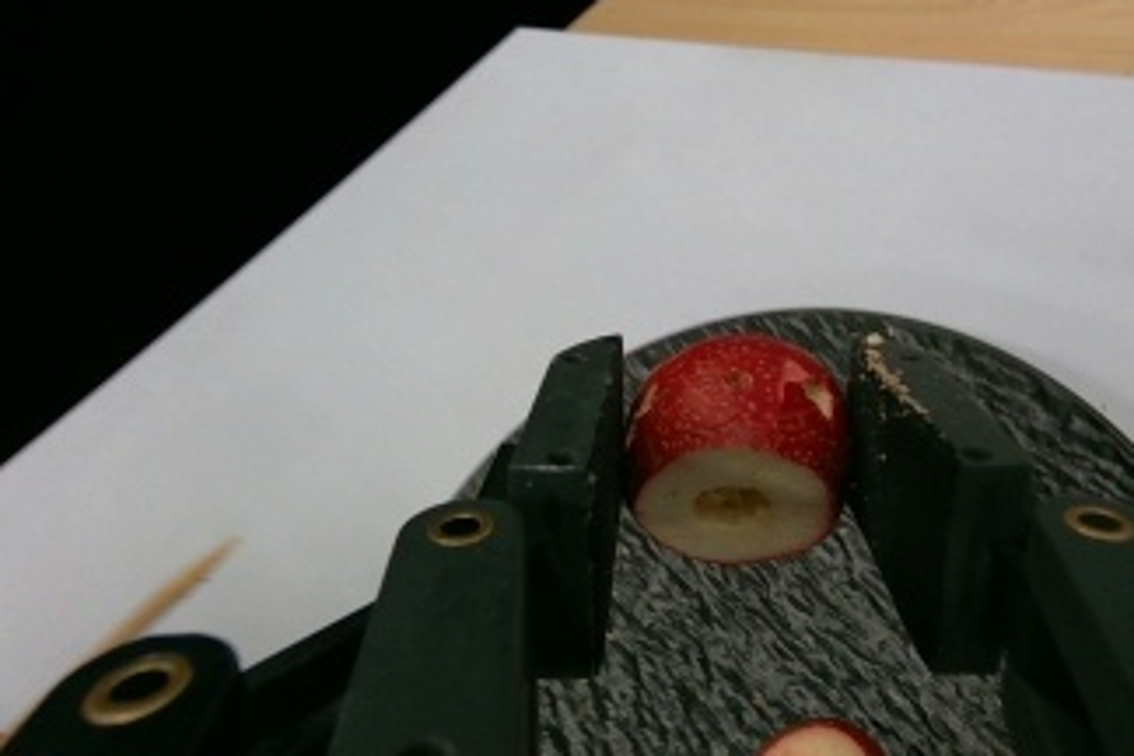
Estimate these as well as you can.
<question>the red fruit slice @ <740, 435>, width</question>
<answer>around 27 millimetres</answer>
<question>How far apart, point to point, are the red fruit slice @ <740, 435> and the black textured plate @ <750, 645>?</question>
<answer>around 117 millimetres</answer>
